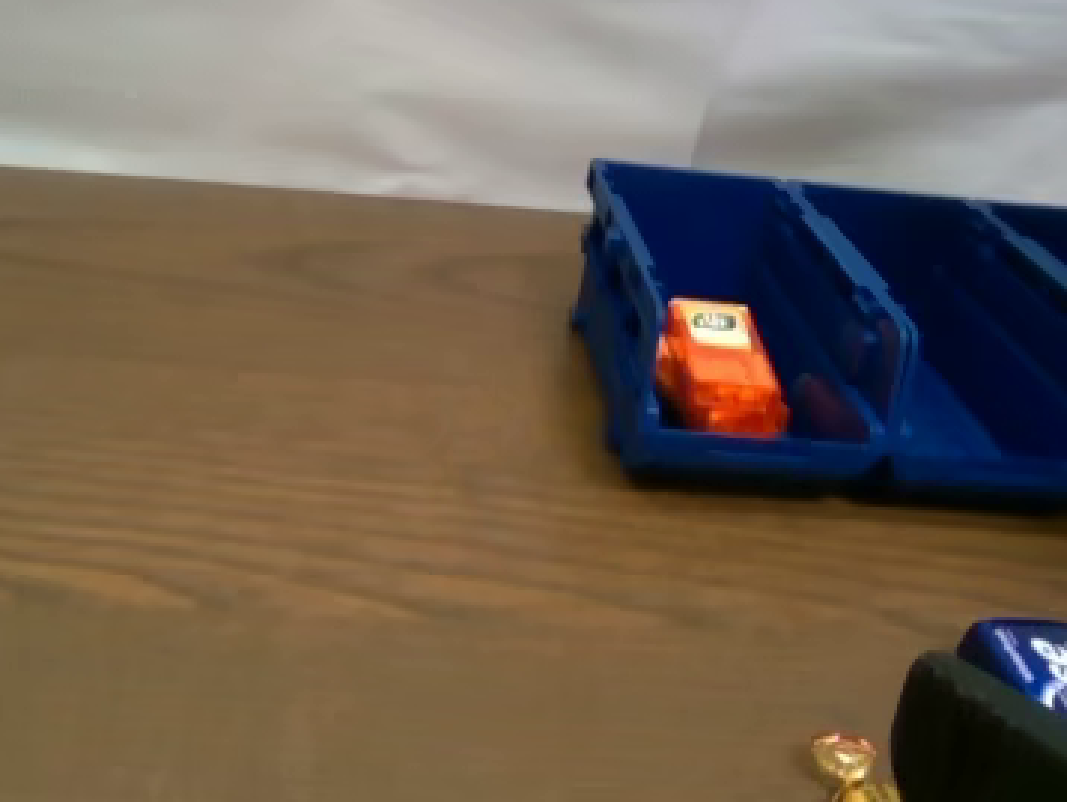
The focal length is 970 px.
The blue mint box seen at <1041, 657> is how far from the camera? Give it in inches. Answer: About 11.8 inches
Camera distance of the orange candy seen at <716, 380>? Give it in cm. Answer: About 38.8 centimetres
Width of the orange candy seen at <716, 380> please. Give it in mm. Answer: About 46 millimetres
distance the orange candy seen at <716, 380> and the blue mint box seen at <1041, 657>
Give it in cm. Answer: About 14.3 centimetres
